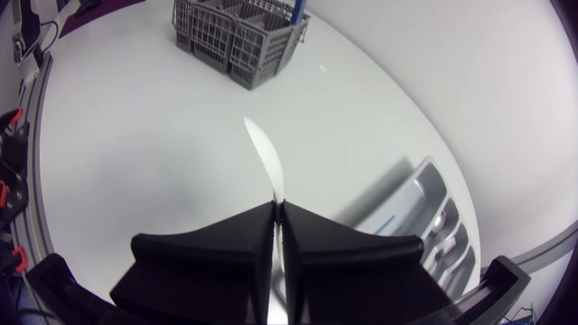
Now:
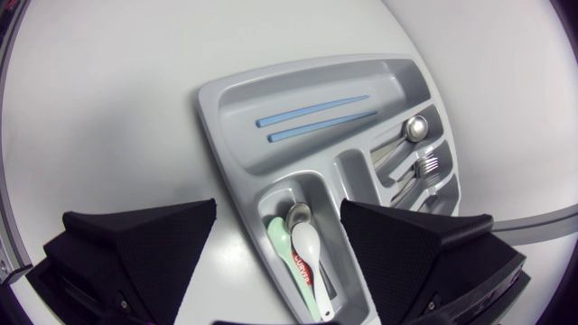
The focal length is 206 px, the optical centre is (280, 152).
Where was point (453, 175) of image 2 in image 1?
[470, 248]
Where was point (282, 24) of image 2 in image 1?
[320, 175]
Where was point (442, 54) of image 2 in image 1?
[453, 119]
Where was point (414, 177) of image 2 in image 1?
[436, 261]
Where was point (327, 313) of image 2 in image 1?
out of view
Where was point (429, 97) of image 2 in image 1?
[446, 192]
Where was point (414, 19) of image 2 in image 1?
[423, 90]
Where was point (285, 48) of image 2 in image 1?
[328, 203]
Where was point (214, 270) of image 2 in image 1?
out of view
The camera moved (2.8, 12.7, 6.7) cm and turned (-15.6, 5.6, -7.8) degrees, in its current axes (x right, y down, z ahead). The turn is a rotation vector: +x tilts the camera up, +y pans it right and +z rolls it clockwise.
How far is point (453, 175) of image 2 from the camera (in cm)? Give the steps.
Same point in image 1: (470, 248)
Lens distortion: too large to triangulate
Depth ≈ 27.5 cm
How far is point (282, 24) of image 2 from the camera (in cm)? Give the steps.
Same point in image 1: (320, 175)
Lens distortion: too large to triangulate
Depth ≈ 23.5 cm
